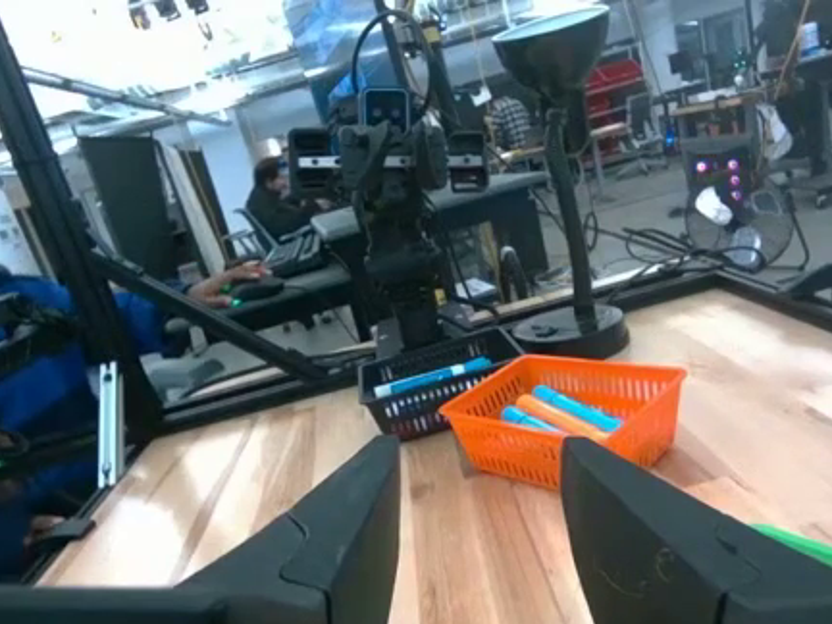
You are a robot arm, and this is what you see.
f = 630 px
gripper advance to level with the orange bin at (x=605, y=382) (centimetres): 35
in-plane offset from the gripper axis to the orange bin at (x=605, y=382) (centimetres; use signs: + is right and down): +13, +14
